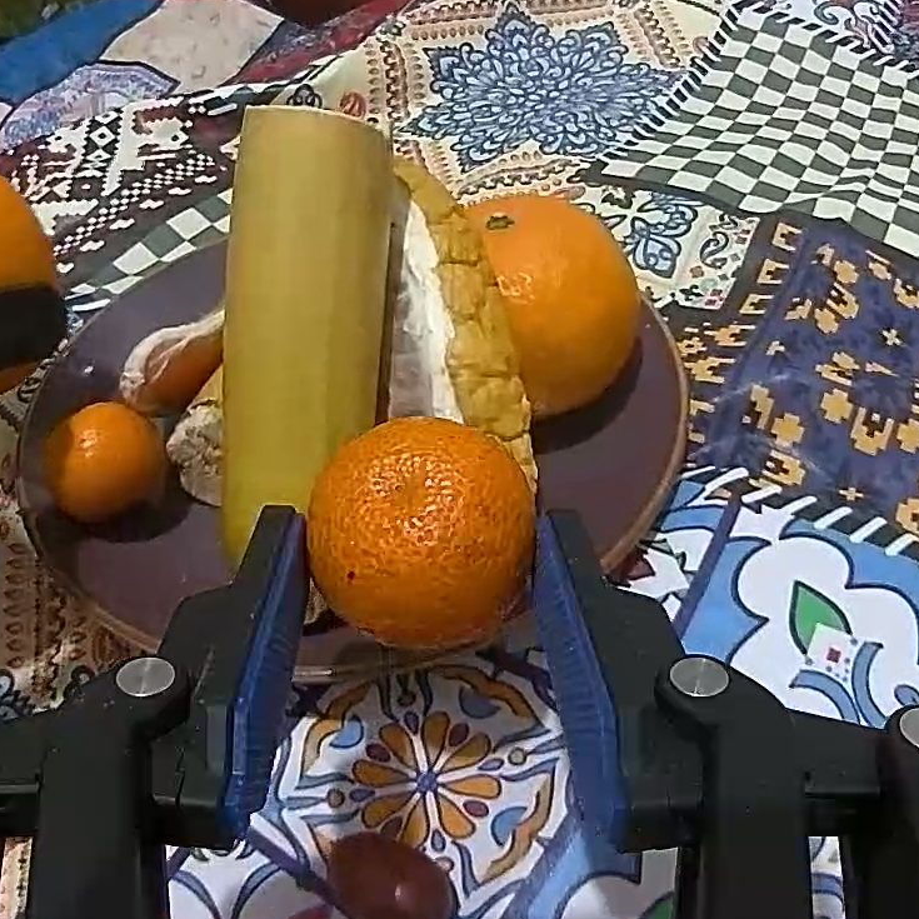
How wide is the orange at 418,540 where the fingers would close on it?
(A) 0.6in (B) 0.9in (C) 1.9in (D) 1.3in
(D) 1.3in

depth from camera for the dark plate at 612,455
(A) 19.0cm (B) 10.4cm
(A) 19.0cm

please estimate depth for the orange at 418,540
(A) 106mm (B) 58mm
(A) 106mm

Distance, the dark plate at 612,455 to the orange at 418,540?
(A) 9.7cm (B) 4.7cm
(A) 9.7cm

